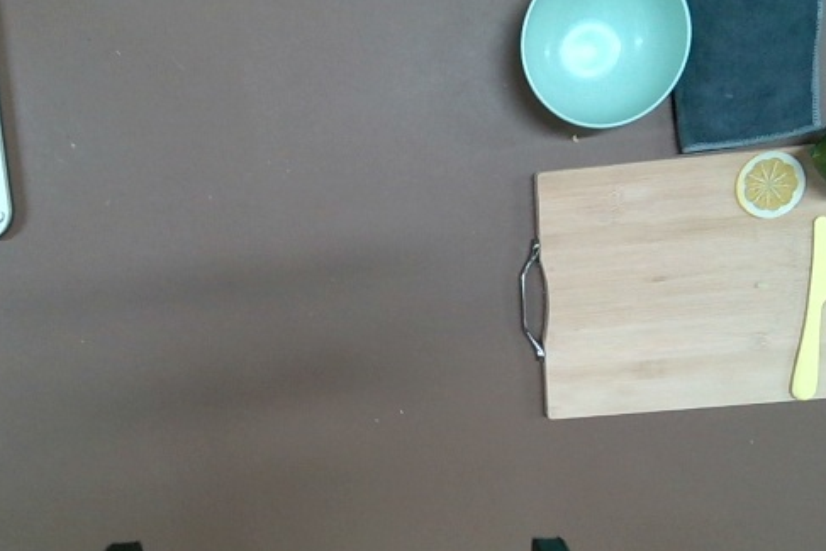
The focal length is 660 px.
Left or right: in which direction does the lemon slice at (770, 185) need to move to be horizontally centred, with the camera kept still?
left
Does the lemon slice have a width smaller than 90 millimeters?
yes
